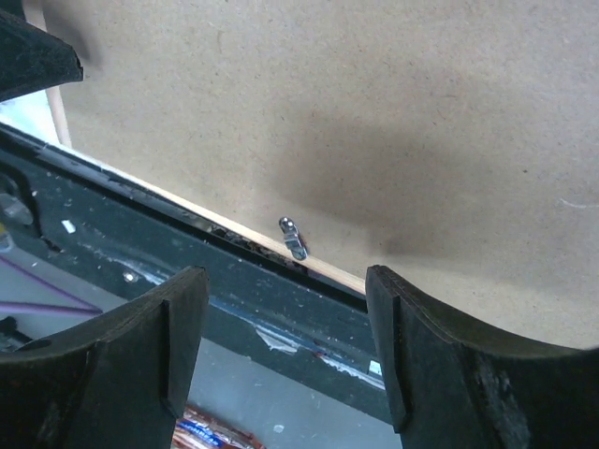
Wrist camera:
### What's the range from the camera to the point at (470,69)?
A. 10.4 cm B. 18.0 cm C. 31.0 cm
A

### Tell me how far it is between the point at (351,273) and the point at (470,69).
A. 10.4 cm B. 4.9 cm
A

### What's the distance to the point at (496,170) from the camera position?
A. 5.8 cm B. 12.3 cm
B

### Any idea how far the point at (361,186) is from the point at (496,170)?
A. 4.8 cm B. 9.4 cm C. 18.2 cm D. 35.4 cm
A

